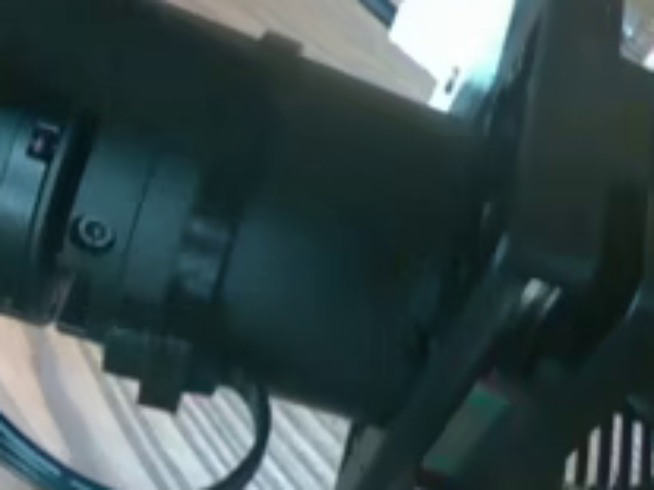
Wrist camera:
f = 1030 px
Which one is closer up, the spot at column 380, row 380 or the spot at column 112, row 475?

spot at column 380, row 380

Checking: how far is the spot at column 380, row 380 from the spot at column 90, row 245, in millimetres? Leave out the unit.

47

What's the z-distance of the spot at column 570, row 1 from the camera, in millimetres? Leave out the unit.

157

